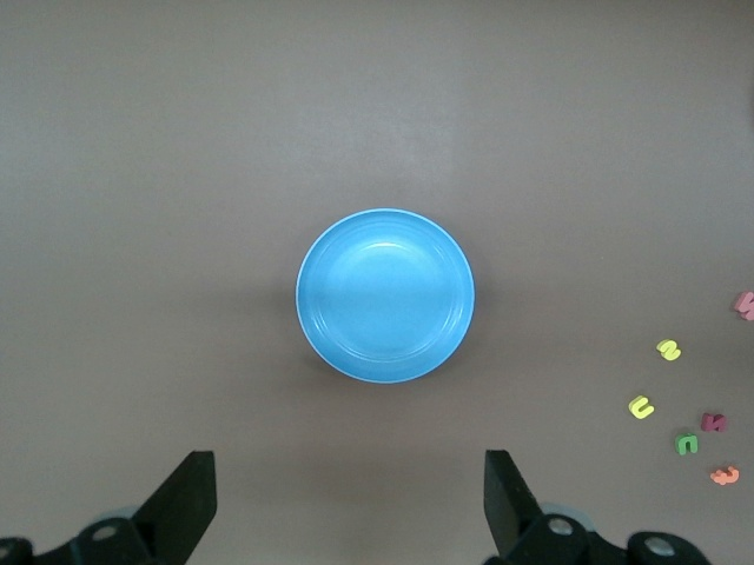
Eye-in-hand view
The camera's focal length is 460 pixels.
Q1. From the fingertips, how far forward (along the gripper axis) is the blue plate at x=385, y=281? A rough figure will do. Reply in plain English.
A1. 14 inches forward.

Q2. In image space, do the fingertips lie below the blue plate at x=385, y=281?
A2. Yes.

